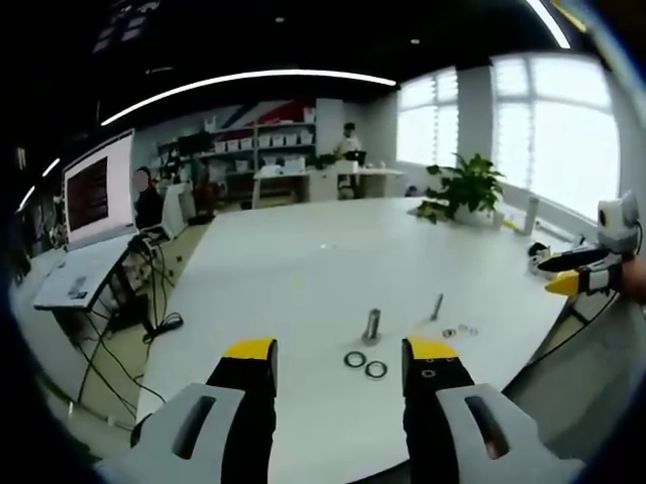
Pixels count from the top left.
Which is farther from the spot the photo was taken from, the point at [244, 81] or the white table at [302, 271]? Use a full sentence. As for the point at [244, 81] and the white table at [302, 271], the farther away is the point at [244, 81].
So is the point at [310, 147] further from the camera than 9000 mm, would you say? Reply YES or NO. NO
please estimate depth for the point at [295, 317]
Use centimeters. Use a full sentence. The estimated depth of the point at [295, 317] from the camera is 39.2 cm.
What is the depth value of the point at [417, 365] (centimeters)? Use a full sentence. Along the camera's viewing axis, the point at [417, 365] is 7.6 cm out.
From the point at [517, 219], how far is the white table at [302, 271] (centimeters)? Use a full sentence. The Euclidean distance from the point at [517, 219] to the white table at [302, 271] measures 141.9 cm.
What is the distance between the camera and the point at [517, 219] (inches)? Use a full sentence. The estimated depth of the point at [517, 219] from the camera is 41.3 in.
